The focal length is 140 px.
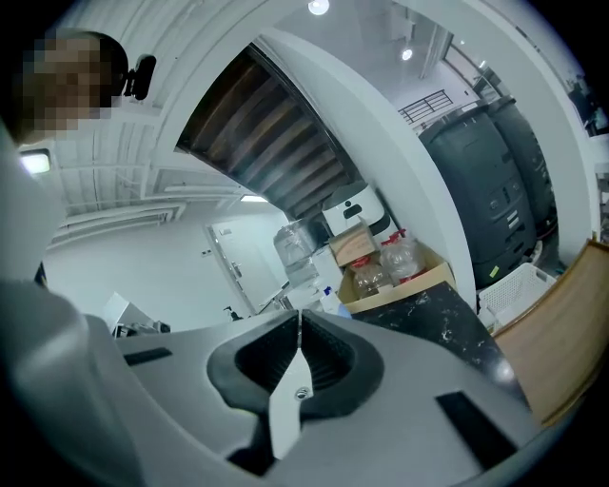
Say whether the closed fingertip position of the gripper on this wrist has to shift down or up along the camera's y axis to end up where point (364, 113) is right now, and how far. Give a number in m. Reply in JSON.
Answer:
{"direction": "up", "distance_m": 0.614}

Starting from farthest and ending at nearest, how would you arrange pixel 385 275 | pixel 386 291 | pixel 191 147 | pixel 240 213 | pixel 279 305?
pixel 240 213 > pixel 191 147 > pixel 385 275 > pixel 386 291 > pixel 279 305

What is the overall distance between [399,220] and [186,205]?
111.96 inches

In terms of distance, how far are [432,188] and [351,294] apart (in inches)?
29.95

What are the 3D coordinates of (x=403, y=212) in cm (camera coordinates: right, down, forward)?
(69.7, -19.5, 87.4)

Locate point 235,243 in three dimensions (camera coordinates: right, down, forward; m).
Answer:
(-1.443, 0.074, 2.870)

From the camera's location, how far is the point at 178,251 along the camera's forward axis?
1859mm

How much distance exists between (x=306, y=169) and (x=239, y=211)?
223.5cm

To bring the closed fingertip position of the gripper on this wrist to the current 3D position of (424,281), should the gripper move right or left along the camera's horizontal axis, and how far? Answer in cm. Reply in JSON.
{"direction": "right", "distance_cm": 51.0}

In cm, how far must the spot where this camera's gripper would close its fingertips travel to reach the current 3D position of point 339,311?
30.1

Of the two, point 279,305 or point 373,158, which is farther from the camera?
point 373,158

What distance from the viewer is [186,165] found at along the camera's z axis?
1.36 m

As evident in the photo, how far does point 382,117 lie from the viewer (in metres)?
0.41

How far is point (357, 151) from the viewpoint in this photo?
4.053 feet

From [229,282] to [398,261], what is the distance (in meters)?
2.60

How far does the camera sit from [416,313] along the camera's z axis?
27.3 cm

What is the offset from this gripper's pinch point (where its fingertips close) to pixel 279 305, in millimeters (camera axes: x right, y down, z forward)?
(-78, 174, 363)

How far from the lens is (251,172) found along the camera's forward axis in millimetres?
1736

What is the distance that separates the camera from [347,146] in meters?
1.58

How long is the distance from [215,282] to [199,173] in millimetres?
1791

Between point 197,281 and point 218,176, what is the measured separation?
1.79 metres

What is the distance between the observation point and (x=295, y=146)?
1581 mm

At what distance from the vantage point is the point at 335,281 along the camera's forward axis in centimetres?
107.2

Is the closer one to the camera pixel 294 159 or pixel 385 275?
pixel 385 275

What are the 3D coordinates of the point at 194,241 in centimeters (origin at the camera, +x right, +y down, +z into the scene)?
(-191.1, 1.1, 216.6)

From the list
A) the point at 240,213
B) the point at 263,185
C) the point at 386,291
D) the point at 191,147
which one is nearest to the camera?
the point at 386,291

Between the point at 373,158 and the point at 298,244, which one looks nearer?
the point at 373,158
